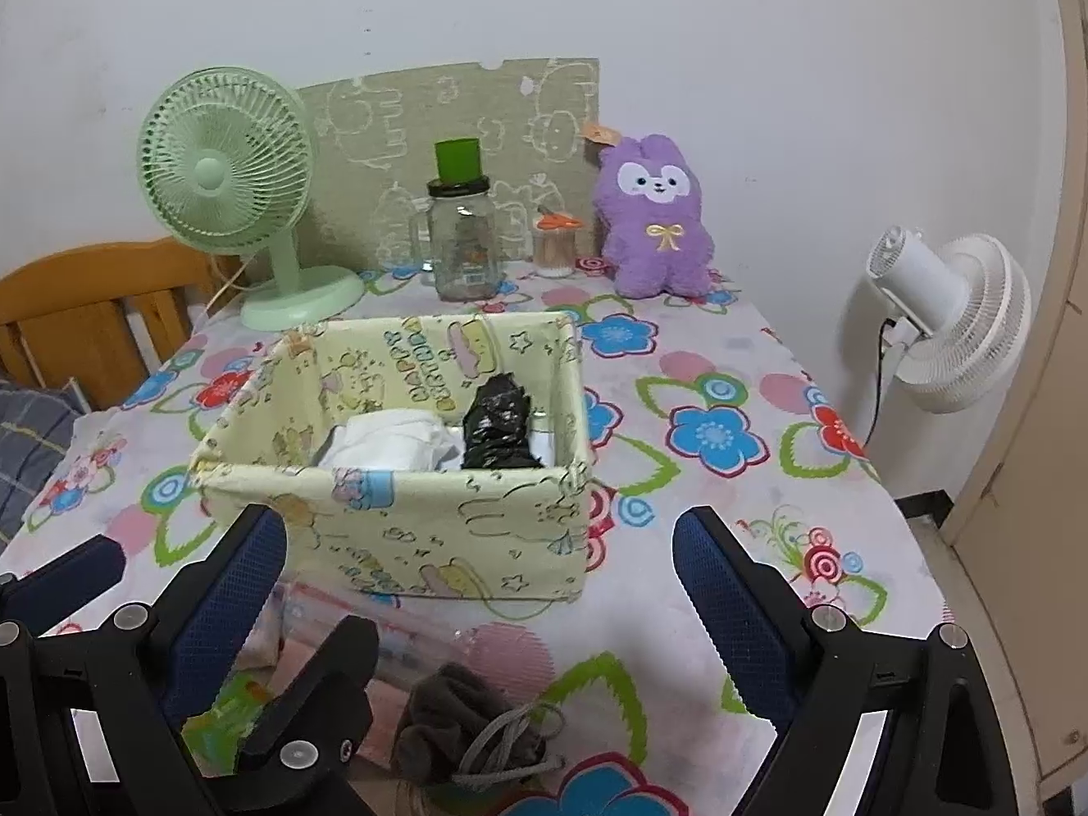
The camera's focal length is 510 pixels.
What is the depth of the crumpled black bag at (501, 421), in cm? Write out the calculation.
True size ≈ 4.3 cm
Opposite edges: (462, 423), (530, 420)
Size in pixels = √((530 − 462)² + (423 − 420)²) = 68 px
Distance = focal length × true size / size in pixels = 510 × 4.3 / 68 = 32.2 cm
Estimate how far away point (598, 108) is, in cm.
59.3
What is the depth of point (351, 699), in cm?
8.8
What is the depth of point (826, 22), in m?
0.47
